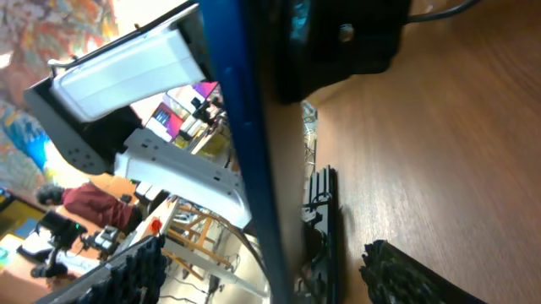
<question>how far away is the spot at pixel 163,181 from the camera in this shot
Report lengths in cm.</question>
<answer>37.1cm.</answer>
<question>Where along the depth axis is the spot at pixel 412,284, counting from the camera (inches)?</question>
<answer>2.6in.</answer>
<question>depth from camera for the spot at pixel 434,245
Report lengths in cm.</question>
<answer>33.9cm.</answer>
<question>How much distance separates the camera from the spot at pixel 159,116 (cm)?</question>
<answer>226.6cm.</answer>
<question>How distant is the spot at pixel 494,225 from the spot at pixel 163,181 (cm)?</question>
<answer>40.0cm.</answer>
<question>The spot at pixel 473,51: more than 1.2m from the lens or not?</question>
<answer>Nope.</answer>
